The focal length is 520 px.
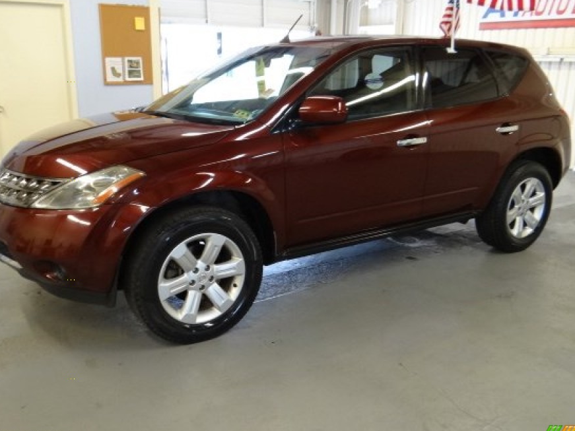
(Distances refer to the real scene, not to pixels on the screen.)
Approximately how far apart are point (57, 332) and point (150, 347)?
1.74 feet

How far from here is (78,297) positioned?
2404mm

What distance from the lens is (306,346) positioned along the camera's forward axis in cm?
268

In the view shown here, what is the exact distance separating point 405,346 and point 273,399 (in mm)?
808

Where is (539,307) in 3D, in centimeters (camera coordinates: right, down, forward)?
(150, 55, 317)

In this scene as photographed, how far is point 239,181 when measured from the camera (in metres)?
2.58

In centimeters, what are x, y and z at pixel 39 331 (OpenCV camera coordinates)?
(-131, 61, 273)

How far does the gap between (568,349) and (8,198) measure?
2.88 metres

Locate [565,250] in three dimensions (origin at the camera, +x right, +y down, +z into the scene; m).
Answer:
(2.19, 0.27, 4.16)

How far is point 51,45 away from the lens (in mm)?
5624

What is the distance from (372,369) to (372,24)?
33.9ft

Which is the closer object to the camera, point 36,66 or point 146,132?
point 146,132

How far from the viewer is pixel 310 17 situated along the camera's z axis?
11.9 meters

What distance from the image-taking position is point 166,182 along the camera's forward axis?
2.38 m

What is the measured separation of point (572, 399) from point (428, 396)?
62cm

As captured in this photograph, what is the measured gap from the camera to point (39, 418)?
6.87 feet

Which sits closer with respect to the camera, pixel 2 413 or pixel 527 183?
pixel 2 413

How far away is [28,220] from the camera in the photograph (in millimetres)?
2312

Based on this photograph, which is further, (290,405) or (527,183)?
(527,183)

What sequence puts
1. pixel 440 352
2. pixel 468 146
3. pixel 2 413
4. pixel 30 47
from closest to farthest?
pixel 2 413, pixel 440 352, pixel 468 146, pixel 30 47

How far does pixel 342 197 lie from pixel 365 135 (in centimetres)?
37

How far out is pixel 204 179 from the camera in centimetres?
247

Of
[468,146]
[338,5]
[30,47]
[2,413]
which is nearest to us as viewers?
[2,413]
